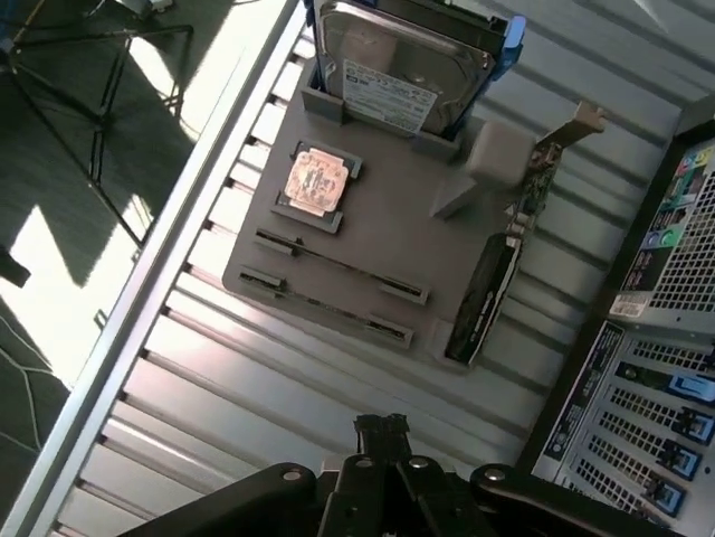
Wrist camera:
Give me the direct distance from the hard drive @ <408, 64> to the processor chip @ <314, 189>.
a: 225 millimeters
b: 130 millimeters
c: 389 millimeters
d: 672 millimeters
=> b
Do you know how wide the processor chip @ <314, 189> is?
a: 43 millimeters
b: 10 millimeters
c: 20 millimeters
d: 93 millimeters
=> a
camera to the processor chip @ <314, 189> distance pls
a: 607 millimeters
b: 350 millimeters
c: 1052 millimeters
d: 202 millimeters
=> b
